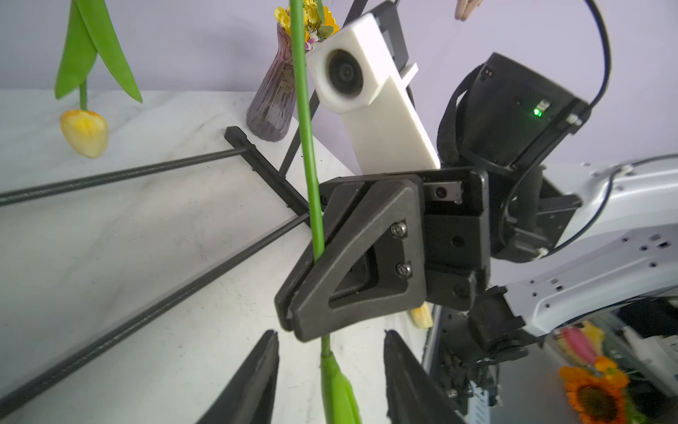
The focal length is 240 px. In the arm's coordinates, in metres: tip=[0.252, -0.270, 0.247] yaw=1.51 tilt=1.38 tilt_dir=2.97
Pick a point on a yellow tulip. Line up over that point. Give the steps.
Yellow tulip: at (83, 124)
Spot straight below the gripper: (333, 344)
Error right in the picture ≈ -0.255 m
Error up in the picture ≈ 0.236 m
Picture right, in the arm's axes = (cos(yaw), sin(yaw)) = (cos(1.51), sin(1.51)) = (0.061, 0.998)
Picture up, in the arm's axes = (-sin(yaw), cos(yaw)) = (-0.998, 0.061)
Move = error right · picture right + error up · picture up = -0.255 · (0.061, 0.998) + 0.236 · (-0.998, 0.061) = (-0.251, -0.240) m
Goal = tip + move = (0.252, -0.270) + (-0.251, -0.240) = (0.001, -0.510) m
Distance to move = √((-0.251)² + (-0.240)²) = 0.347 m
Lined up before moving (within 0.02 m)? 0.347 ≥ 0.02, so no
